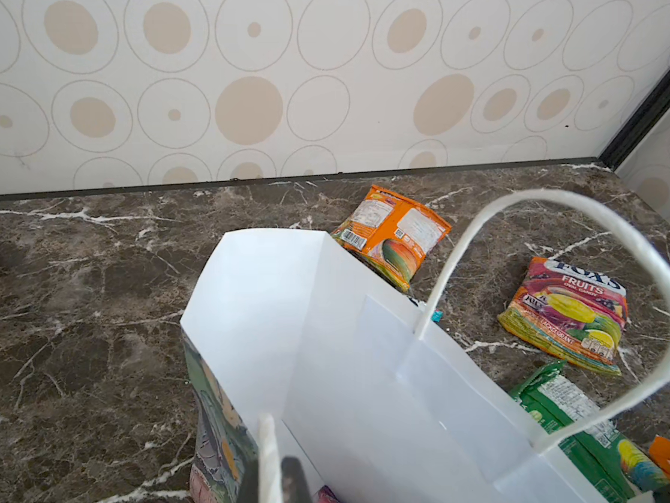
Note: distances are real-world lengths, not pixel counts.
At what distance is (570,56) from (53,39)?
777 mm

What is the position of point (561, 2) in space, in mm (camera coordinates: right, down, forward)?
(324, -343, 652)

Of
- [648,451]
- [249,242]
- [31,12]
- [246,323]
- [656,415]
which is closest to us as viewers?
[249,242]

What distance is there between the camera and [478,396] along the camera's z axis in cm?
20.0

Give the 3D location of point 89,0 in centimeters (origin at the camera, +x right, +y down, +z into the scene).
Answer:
(-28.5, -27.1, 42.4)

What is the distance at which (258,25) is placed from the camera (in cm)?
51.7

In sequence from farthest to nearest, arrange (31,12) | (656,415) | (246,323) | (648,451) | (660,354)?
1. (660,354)
2. (656,415)
3. (648,451)
4. (31,12)
5. (246,323)

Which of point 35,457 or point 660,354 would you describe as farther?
point 660,354

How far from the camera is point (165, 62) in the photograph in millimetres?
504

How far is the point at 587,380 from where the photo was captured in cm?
54.6

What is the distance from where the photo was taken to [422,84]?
0.674 meters

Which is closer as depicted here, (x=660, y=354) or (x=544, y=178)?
(x=660, y=354)

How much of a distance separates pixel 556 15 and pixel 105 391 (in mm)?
786

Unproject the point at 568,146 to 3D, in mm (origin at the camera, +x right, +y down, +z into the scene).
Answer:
(456, -198, 894)

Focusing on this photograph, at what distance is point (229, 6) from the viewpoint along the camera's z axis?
0.487m

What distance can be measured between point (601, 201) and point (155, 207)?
0.776 metres

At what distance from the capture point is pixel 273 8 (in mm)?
508

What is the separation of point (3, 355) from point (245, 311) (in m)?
0.354

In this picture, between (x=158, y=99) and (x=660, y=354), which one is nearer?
(x=158, y=99)

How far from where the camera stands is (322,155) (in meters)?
0.703

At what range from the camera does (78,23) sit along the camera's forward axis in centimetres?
43.4

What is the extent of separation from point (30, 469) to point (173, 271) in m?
0.246

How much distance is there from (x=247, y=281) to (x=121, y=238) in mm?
386
